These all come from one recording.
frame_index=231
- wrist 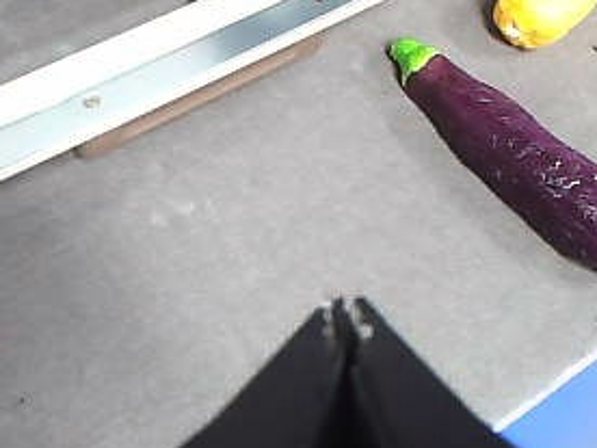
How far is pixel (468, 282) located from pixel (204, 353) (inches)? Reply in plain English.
The distance of pixel (468, 282) from pixel (204, 353) is about 5.0 inches.
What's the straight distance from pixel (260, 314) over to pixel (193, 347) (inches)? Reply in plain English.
The real-world distance between pixel (260, 314) and pixel (193, 347) is approximately 1.3 inches.
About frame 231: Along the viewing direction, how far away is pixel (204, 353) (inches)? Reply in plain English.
The range from the camera to pixel (204, 353) is 17.2 inches.
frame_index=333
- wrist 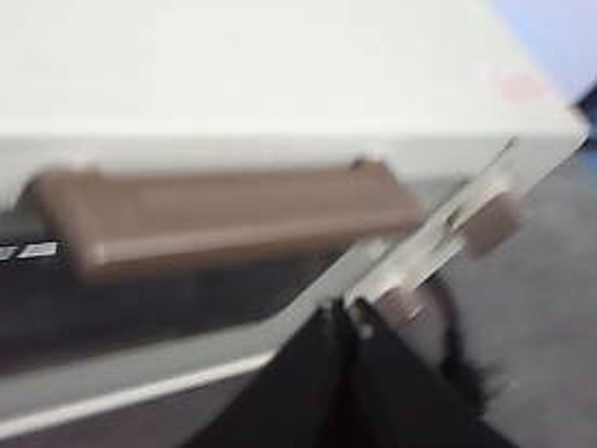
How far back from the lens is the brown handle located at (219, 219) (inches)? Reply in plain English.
Relative to the camera, the brown handle located at (219, 219) sits at a depth of 10.1 inches.
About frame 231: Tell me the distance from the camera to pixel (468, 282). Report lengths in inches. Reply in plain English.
Along the camera's viewing axis, pixel (468, 282) is 18.3 inches out.
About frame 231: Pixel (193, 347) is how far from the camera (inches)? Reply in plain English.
Pixel (193, 347) lies at roughly 17.2 inches from the camera.
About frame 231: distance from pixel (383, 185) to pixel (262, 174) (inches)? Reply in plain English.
The distance of pixel (383, 185) from pixel (262, 174) is about 2.4 inches.
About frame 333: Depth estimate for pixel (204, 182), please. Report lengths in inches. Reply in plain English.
The estimated depth of pixel (204, 182) from the camera is 10.5 inches.
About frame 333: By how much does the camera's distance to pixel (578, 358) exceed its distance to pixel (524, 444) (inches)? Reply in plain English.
Pixel (578, 358) sits deeper in the scene than pixel (524, 444), by 4.1 inches.
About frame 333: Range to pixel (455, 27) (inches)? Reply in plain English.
The image puts pixel (455, 27) at a depth of 16.1 inches.
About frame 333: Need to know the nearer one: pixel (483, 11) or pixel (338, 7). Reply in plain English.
Comparing pixel (483, 11) and pixel (338, 7), the smaller distance from the camera belongs to pixel (338, 7).
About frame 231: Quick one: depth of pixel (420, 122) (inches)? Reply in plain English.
Pixel (420, 122) has a depth from the camera of 19.6 inches.
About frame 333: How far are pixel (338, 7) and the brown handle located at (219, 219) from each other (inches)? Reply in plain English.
In the real scene, pixel (338, 7) and the brown handle located at (219, 219) are separated by 5.0 inches, point to point.
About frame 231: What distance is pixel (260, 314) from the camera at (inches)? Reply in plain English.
The estimated depth of pixel (260, 314) from the camera is 17.6 inches.
